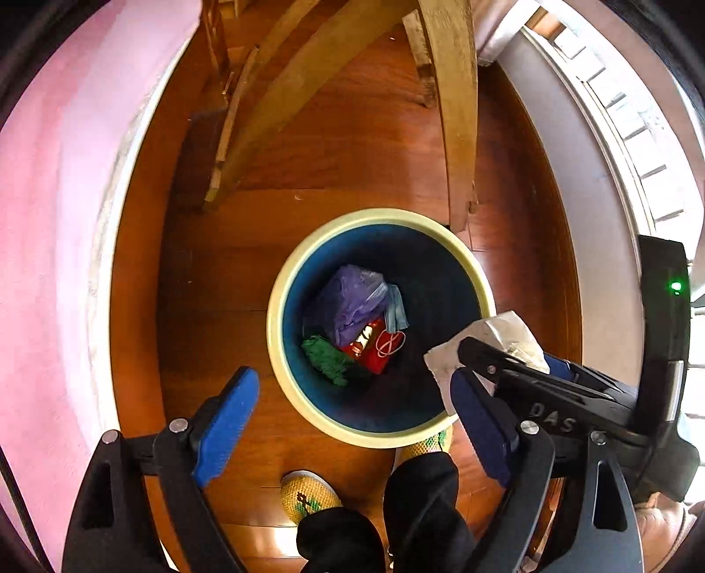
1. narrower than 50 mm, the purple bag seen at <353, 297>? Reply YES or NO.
NO
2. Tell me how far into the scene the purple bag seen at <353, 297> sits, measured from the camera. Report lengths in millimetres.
about 406 mm
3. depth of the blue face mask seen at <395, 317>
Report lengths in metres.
about 0.444 m
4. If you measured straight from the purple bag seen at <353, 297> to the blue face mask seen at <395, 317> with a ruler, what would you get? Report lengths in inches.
about 3.4 in
